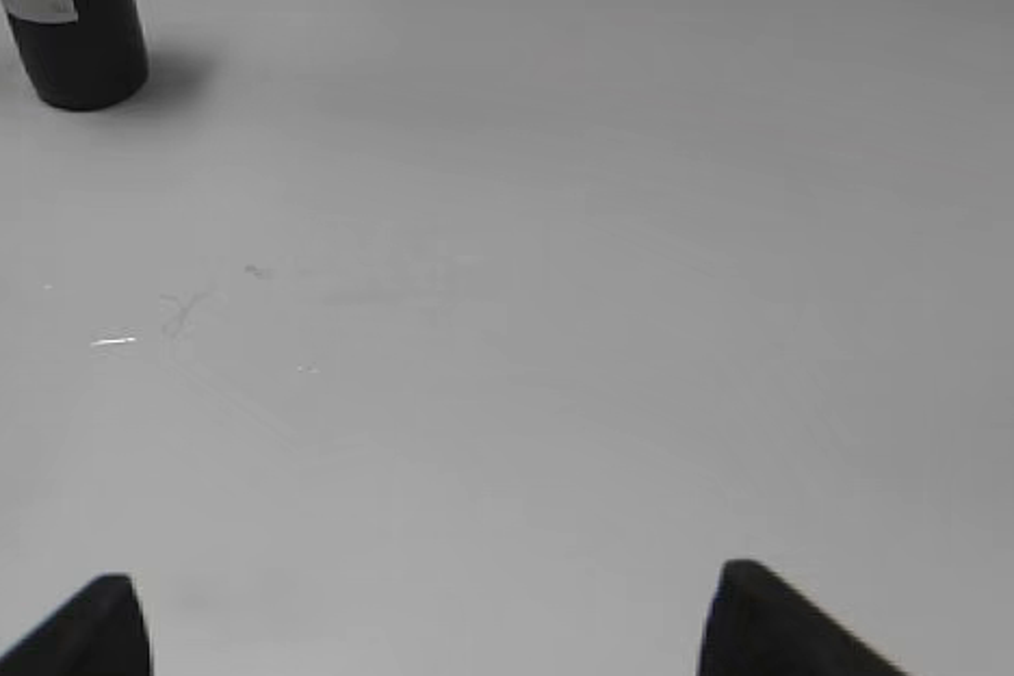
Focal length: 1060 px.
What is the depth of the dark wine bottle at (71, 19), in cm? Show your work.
Actual size ≈ 5.8 cm
Edges: (13, 33), (135, 5)
Apparent size = sqrt((135 - 13)^2 + (33 - 5)^2) = 125 px
Depth = focal length * actual size / apparent size = 1060 * 5.8 / 125 = 49.2 cm
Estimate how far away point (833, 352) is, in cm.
42.4
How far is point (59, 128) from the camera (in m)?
0.518
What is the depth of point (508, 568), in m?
0.362
